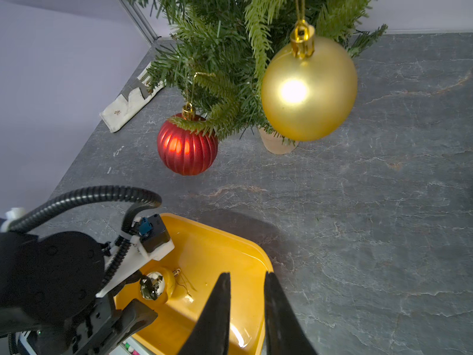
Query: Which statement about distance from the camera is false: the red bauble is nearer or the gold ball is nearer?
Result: The red bauble is nearer.
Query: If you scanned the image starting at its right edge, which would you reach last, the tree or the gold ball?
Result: The tree.
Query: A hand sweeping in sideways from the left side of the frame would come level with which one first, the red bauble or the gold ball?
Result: The red bauble.
